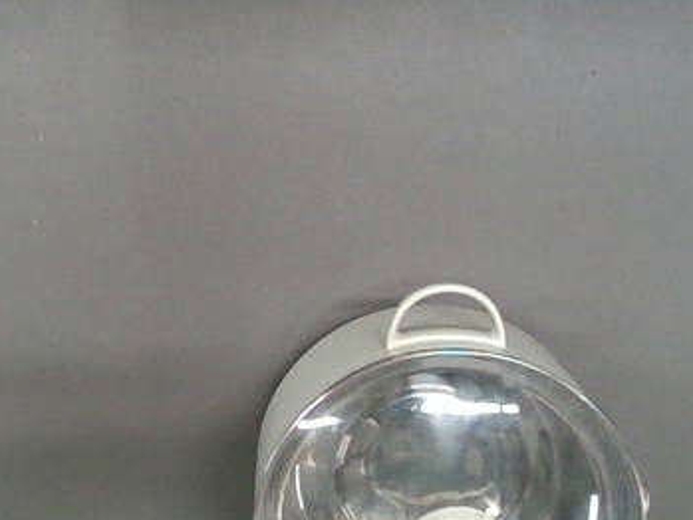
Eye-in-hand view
* **camera range to the spot at (163, 382) (centimetres):** 58
* **the spot at (187, 390) depth (centimetres):** 58
* **distance camera to the spot at (644, 44) (centimetres):** 57
* **line length the spot at (644, 44) to the spot at (372, 22) (centimetres):** 19
* **distance from the spot at (658, 477) to the spot at (187, 390) (centimetres):** 37
* **the spot at (586, 278) camera depth (centimetres):** 59
* **the spot at (249, 507) depth from viewpoint (centimetres):** 60
* **measured depth of the spot at (372, 22) (centimetres):** 56
